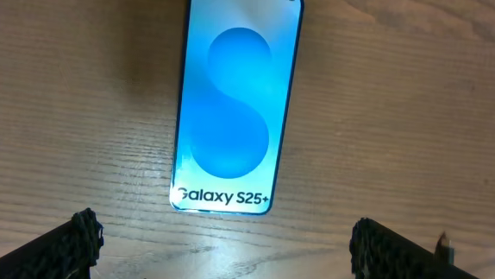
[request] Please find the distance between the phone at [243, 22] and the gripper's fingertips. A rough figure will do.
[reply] The distance from the fingertips to the phone at [243, 22] is 14 centimetres.
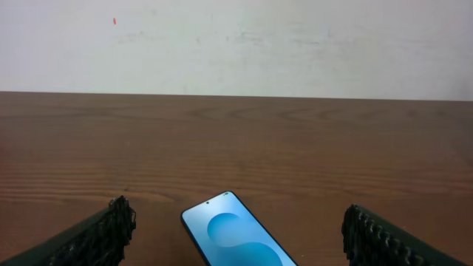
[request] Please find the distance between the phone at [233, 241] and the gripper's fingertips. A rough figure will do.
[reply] The distance from the fingertips to the phone at [233, 241] is 19 centimetres.
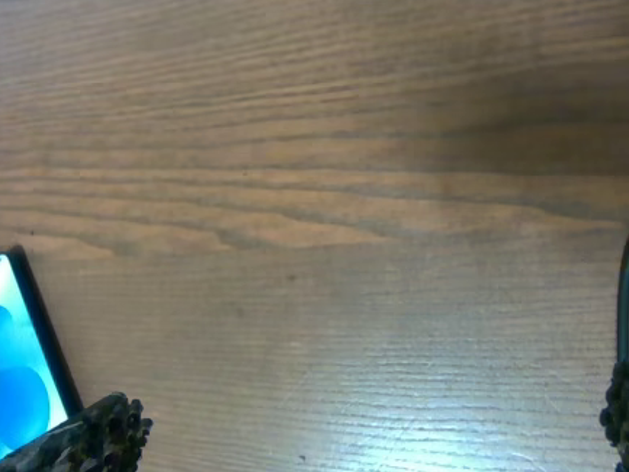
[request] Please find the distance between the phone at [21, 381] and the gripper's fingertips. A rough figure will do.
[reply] The distance from the fingertips to the phone at [21, 381] is 31 centimetres.
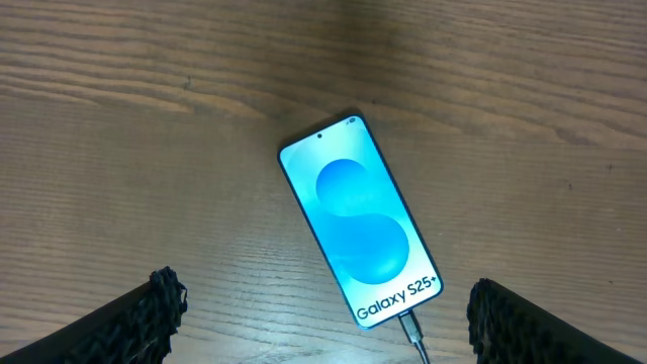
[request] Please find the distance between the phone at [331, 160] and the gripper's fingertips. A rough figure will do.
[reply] The distance from the fingertips to the phone at [331, 160] is 17 centimetres.
